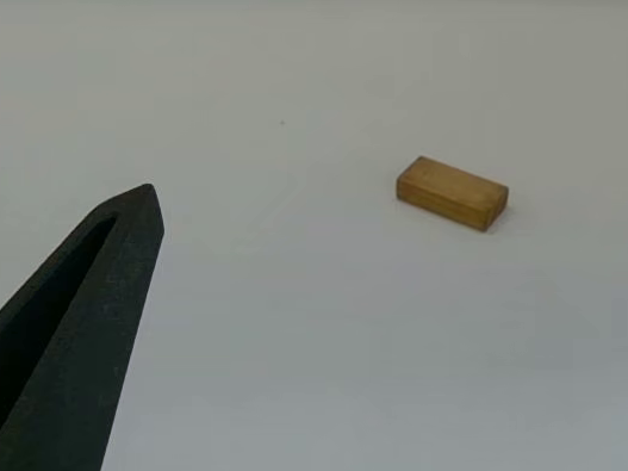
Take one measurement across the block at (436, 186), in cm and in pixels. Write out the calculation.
True size ≈ 6.2 cm
Opposite edges: (402, 173), (501, 211)
Size in pixels = √((501 - 402)² + (211 - 173)²) = 106 px
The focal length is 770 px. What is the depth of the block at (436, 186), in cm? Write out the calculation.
Distance = focal length · true size / size in pixels = 770 · 6.2 / 106 = 45.0 cm
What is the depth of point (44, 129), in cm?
52.4
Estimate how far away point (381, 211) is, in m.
0.44
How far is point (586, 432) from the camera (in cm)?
32.3
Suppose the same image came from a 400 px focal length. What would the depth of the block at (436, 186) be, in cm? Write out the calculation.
Distance = focal length · true size / size in pixels = 400 · 6.2 / 106 = 23.4 cm
